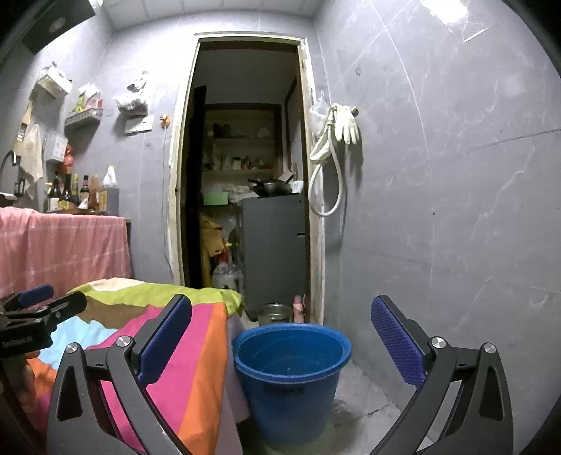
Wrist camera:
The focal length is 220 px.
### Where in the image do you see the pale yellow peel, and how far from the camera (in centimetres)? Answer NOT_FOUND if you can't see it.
NOT_FOUND

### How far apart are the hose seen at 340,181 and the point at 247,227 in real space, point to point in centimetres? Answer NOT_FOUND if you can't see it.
67.1

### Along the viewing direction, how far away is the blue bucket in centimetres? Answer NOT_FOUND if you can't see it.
53.7

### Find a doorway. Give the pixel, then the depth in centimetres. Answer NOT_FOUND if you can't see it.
245,174, 226.5 centimetres

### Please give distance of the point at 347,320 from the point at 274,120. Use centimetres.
221.8

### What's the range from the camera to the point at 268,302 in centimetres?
141.3

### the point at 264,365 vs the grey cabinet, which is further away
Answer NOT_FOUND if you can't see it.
grey cabinet

